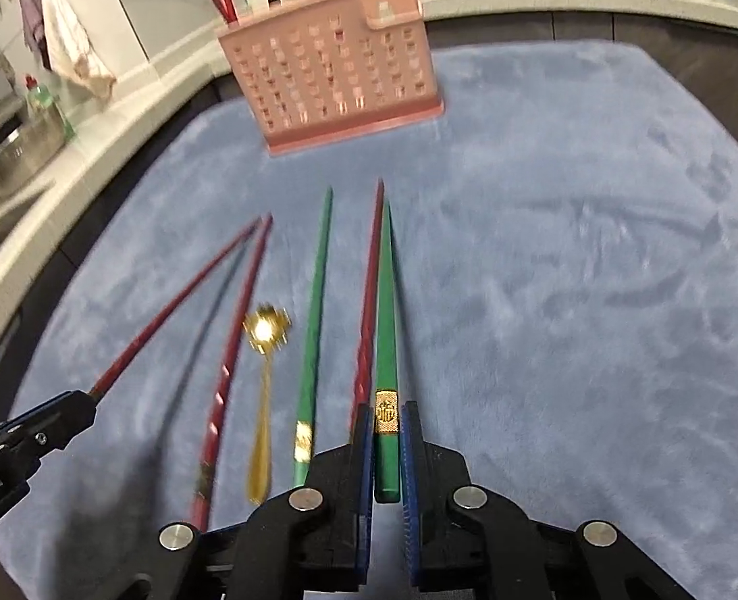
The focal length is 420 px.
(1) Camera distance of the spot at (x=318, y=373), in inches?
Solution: Estimated at 9 in.
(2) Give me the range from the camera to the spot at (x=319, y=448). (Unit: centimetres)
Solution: It's 20 cm away.
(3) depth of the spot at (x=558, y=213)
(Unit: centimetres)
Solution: The camera is 25 cm from the spot at (x=558, y=213).
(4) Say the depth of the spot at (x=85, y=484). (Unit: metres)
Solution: Maybe 0.22 m.
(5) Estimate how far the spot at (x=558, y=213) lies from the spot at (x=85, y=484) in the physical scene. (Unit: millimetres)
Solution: Roughly 371 mm.
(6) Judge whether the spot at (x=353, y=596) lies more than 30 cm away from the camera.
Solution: No
